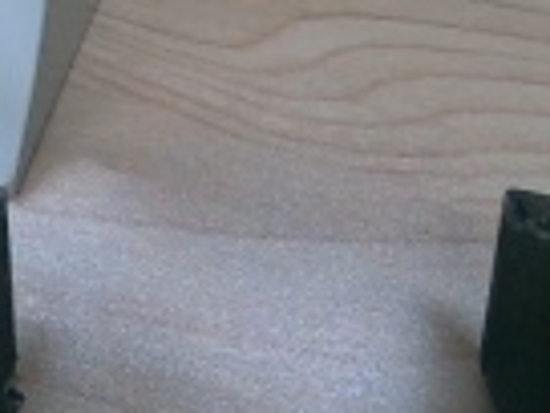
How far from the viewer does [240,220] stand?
0.12 meters

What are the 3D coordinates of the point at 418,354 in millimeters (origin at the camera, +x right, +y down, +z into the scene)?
(17, 18, 111)

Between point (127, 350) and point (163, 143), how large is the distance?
3.1cm

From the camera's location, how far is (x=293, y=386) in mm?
107

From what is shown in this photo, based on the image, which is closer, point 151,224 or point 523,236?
point 523,236

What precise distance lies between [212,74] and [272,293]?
3.6 cm

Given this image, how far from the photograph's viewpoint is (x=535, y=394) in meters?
0.09

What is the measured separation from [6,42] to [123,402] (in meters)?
0.06

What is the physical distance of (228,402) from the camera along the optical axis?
0.344 ft

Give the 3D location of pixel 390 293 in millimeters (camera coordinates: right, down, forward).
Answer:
(14, 11, 115)

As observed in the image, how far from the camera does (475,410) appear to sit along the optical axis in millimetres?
108

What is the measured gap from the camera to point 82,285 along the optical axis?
0.11 meters

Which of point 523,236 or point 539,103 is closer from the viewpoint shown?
point 523,236

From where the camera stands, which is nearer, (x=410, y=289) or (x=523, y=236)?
(x=523, y=236)

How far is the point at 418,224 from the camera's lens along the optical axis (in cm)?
12.0

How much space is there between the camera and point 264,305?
0.367ft

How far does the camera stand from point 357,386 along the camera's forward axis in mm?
108

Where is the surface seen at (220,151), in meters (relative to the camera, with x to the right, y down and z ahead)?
(-0.008, -0.008, 0.123)

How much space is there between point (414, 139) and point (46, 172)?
0.05 metres
